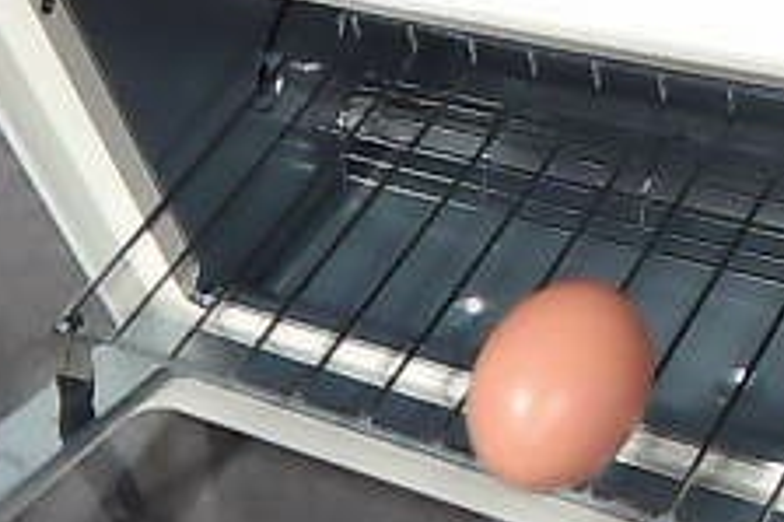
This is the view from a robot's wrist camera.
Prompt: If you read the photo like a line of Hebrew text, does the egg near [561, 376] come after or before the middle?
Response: before

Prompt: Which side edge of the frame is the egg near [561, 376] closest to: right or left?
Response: right

